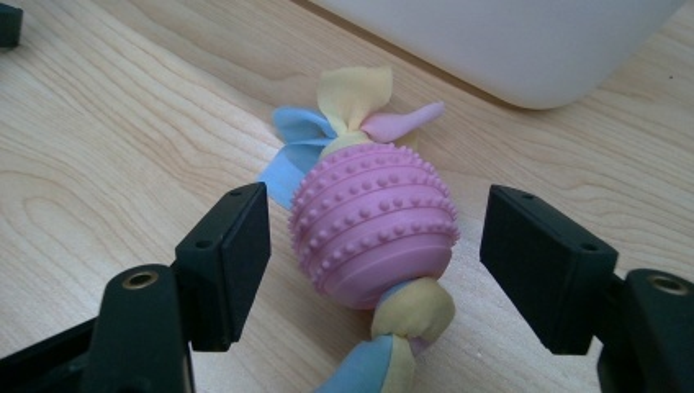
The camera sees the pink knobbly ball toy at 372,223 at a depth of 99 mm.
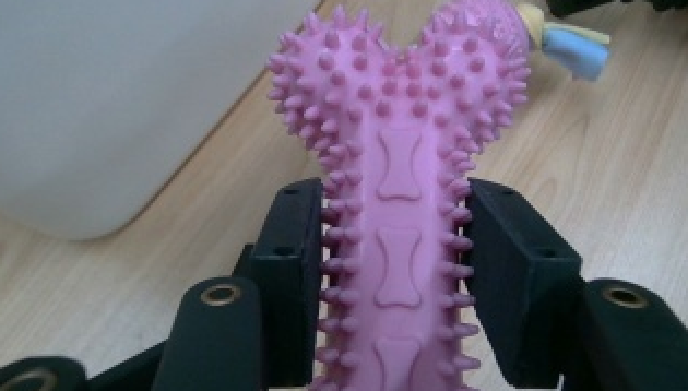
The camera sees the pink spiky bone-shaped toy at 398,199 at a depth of 81 mm.
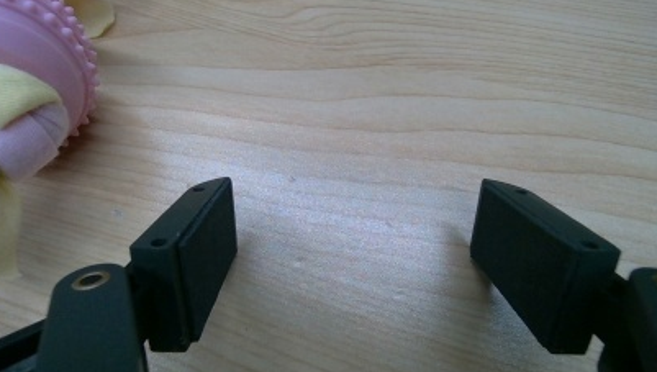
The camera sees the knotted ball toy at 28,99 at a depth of 80 mm.
